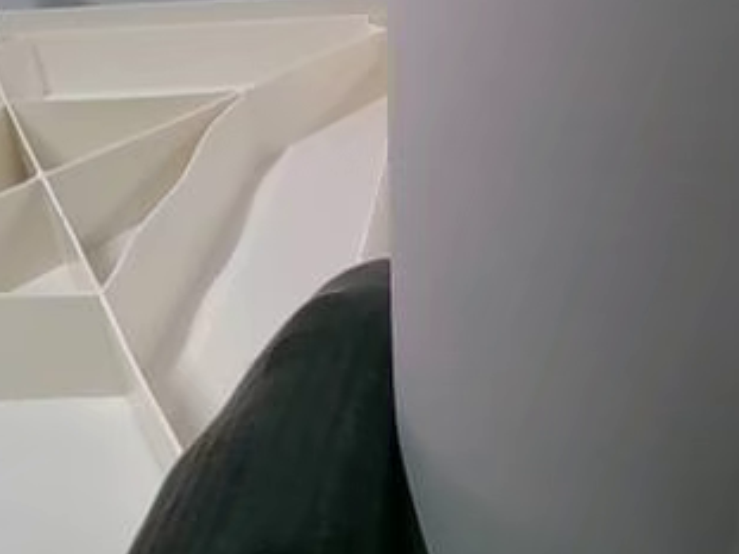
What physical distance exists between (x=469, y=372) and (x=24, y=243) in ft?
1.043

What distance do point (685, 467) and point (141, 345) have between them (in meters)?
0.239

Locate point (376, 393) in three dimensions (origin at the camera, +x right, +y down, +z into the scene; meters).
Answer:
(0.001, 0.008, 0.067)

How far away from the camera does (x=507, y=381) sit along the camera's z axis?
0.057 metres

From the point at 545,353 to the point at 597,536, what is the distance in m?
0.012

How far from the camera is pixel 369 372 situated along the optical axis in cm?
6.8

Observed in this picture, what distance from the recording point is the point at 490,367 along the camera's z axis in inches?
2.25

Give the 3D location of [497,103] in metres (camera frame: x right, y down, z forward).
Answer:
(0.007, -0.010, 0.053)

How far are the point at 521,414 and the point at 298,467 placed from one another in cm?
1.4

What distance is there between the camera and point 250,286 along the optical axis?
1.015 ft

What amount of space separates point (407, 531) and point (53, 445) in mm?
195

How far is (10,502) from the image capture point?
0.228m

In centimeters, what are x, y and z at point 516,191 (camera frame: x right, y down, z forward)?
(0.8, -0.5, 5.3)

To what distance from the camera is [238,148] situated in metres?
0.406

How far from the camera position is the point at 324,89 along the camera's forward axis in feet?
1.485

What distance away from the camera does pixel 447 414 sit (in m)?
0.061

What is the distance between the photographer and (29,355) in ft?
0.912

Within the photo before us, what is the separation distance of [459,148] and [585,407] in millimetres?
17
